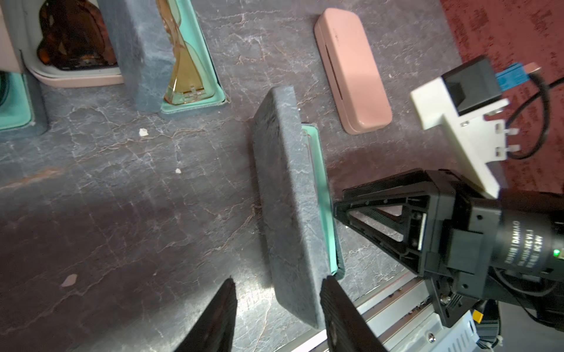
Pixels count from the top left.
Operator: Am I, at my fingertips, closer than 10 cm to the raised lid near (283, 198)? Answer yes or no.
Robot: yes
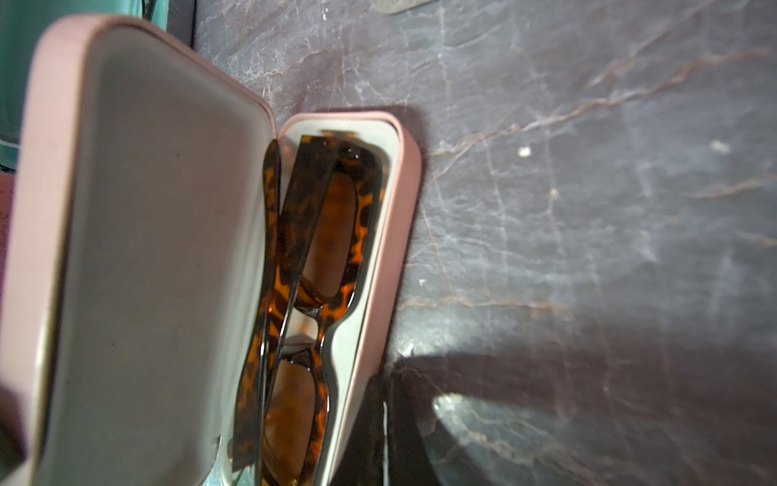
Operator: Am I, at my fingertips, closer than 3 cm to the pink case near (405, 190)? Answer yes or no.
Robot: no
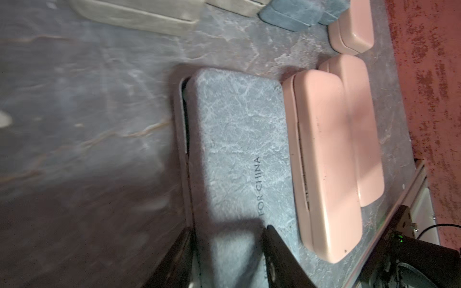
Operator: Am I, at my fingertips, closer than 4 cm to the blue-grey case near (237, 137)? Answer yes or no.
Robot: no
